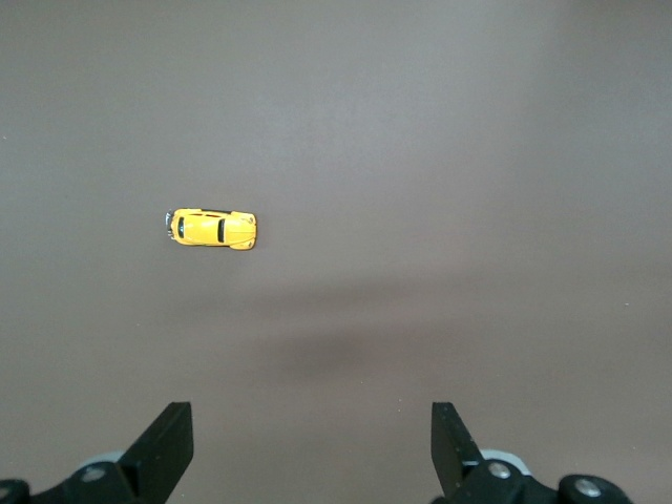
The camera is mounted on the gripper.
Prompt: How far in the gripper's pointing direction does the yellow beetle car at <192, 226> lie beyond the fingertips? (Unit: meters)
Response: Around 0.345 m.

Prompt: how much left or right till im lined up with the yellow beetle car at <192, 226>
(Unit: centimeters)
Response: 17.2 cm left.

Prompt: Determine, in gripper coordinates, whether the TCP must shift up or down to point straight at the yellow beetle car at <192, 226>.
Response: Up.

